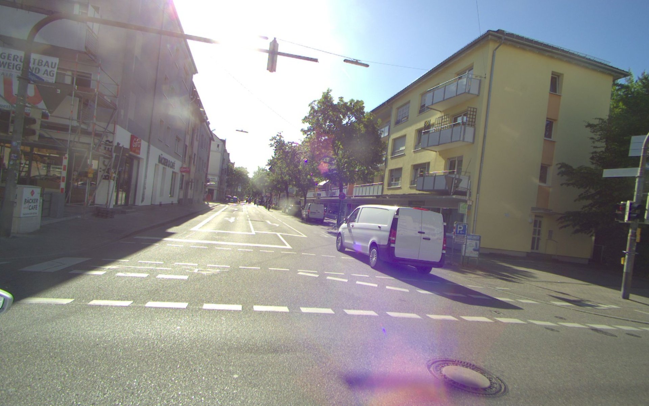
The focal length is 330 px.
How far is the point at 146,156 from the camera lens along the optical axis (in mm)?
19443

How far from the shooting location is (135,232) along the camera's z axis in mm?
11774

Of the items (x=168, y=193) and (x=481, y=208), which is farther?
(x=168, y=193)

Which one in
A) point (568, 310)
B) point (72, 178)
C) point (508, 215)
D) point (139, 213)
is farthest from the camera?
point (508, 215)

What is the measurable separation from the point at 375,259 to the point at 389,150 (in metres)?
22.9

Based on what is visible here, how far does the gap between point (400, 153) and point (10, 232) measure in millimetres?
26269

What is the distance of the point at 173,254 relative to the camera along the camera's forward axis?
8.83 m

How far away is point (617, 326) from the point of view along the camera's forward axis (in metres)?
6.64

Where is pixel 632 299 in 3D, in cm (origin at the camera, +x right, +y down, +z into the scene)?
(961, 262, 1044)

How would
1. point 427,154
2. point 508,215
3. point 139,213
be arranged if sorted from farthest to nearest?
1. point 427,154
2. point 508,215
3. point 139,213

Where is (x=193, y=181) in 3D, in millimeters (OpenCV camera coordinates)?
(-15133, -3393, 38001)

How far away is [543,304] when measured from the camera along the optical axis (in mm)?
8274

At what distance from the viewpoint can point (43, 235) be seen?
9035 millimetres

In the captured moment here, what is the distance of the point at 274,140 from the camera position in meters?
57.1

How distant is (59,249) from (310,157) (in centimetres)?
2166

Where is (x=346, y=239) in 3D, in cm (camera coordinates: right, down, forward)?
(77, 97, 1258)

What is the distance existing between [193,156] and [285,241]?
27704 millimetres

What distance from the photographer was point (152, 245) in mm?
10027

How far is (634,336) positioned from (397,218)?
5.19 meters

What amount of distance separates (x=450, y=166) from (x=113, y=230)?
2048 centimetres

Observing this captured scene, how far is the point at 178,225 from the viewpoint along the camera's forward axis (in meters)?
17.6

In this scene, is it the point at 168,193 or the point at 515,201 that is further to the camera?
the point at 168,193

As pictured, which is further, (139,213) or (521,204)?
(521,204)
